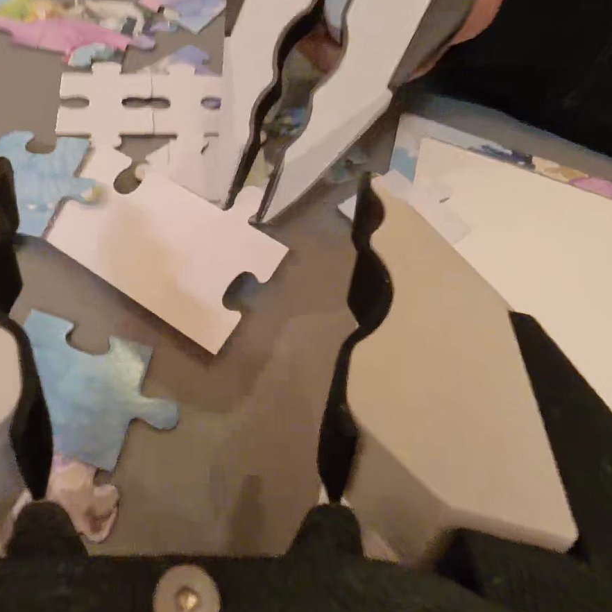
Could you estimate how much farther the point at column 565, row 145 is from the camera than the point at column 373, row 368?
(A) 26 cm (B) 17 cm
(A) 26 cm
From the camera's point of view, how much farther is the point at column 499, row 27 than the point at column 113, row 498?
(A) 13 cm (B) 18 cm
(A) 13 cm
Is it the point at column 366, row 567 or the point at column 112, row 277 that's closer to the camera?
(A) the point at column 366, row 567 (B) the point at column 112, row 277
(A) the point at column 366, row 567
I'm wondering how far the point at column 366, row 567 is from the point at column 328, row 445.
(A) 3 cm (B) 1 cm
(A) 3 cm
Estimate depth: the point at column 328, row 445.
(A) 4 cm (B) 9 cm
(B) 9 cm
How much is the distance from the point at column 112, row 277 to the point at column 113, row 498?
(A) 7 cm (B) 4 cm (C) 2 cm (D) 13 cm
(A) 7 cm
